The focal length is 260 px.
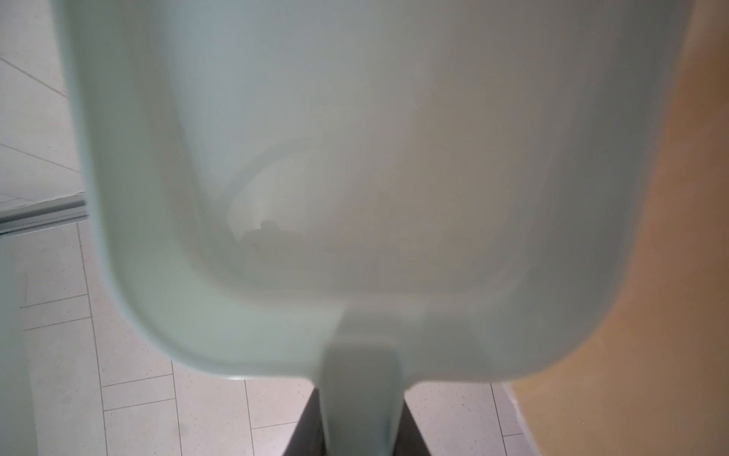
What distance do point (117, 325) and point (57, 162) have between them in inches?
10.09

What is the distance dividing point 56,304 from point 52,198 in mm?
176

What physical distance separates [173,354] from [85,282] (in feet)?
1.846

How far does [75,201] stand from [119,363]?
277 mm

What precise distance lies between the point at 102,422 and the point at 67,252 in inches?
11.23

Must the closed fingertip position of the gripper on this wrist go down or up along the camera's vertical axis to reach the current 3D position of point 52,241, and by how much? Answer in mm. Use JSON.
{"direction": "up", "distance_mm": 54}

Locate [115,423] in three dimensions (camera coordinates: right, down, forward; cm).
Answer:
(-40.1, 28.5, 42.8)

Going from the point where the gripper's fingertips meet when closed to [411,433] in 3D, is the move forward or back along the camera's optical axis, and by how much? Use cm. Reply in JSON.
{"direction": "back", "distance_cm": 2.3}

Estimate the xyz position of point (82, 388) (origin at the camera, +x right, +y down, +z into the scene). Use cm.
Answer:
(-46.7, 23.5, 43.8)

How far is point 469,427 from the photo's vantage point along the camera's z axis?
1.222 ft

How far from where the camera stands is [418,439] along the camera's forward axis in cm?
7.1

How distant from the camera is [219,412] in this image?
414 mm

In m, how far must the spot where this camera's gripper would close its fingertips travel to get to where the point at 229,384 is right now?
0.412

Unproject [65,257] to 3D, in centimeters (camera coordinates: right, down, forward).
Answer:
(-51.9, 2.3, 45.9)

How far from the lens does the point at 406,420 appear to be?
74 millimetres

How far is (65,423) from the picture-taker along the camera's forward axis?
437mm

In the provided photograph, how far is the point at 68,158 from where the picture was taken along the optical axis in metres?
0.354

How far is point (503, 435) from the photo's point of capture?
0.368 metres

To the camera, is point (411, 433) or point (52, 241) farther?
point (52, 241)

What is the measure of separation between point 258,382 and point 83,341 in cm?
32.7

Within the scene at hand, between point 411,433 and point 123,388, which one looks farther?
point 123,388

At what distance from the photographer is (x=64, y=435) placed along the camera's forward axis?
436mm

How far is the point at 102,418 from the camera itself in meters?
0.431

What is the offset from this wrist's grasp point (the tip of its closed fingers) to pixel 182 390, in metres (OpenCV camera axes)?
(-0.283, 0.179, 0.330)

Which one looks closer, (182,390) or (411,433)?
(411,433)
